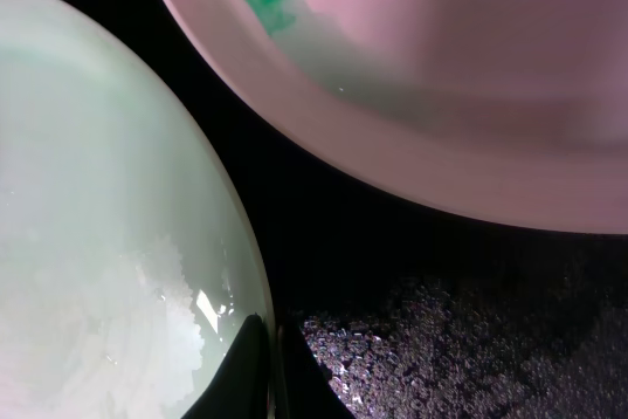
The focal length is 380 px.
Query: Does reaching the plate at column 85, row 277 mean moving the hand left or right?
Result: left
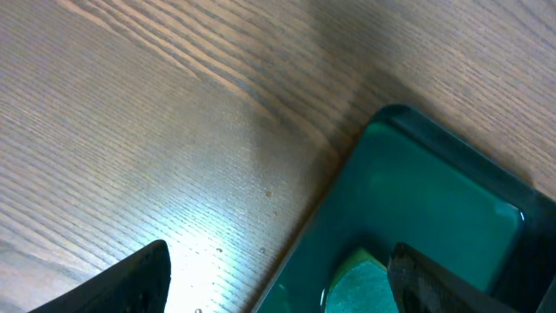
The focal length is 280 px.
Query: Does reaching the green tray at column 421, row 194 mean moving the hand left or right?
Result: right
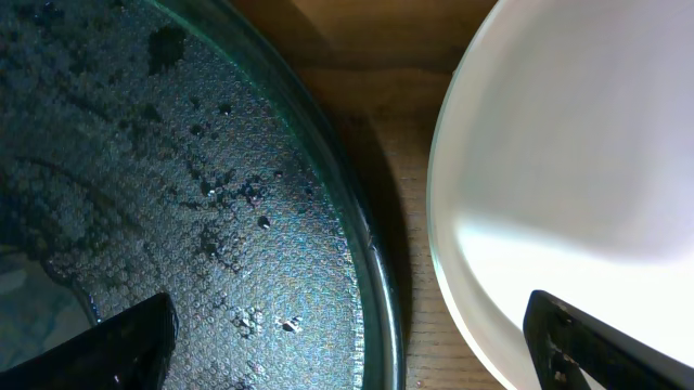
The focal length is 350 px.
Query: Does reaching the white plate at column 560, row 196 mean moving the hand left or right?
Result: right
